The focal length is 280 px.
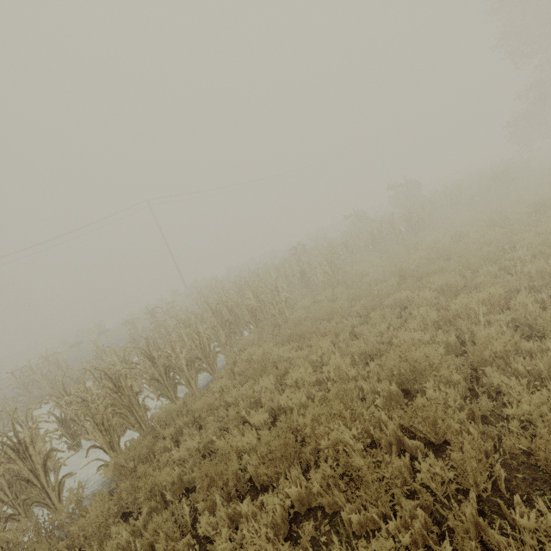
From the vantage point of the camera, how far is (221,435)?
200 inches

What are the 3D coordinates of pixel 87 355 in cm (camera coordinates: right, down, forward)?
(-1265, 541, 1853)

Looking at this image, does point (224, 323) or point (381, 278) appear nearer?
point (381, 278)

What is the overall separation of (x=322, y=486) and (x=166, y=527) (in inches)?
77.8

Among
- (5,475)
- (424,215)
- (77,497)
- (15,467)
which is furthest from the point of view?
(424,215)

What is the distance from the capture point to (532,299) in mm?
5117

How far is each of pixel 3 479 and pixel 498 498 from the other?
7.62 m

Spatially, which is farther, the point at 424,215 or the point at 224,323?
the point at 424,215

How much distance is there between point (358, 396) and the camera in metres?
4.73

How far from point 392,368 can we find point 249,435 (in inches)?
104

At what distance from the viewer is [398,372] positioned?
436cm

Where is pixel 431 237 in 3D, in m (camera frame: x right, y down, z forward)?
(6.82, -1.67, 12.02)

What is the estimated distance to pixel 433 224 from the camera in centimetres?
1474

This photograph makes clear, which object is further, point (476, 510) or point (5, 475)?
point (5, 475)

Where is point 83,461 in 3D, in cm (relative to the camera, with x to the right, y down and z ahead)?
(-478, 465, 688)

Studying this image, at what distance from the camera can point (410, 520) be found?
2623 mm

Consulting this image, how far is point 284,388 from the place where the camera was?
5547 millimetres

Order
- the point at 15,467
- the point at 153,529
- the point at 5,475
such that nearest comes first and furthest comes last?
the point at 153,529 → the point at 15,467 → the point at 5,475

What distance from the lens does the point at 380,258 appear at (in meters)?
13.4

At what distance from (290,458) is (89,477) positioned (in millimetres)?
5100

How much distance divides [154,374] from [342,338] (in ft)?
16.2

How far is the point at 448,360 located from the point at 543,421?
55.4 inches

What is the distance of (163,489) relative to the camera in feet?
13.8
